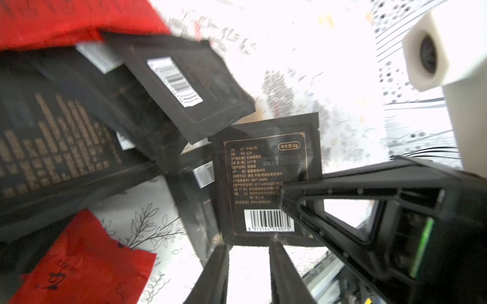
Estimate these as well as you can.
| the barcode label seen at (163, 67) left or right of hand | left |
| fingertip distance (the red sachet seen at (88, 269)) | 3 inches |
| the barcode label seen at (163, 67) vertical displacement from gripper boresight, wrist camera | up 3 inches |
| depth at the barcode label seen at (163, 67) | 4 inches |
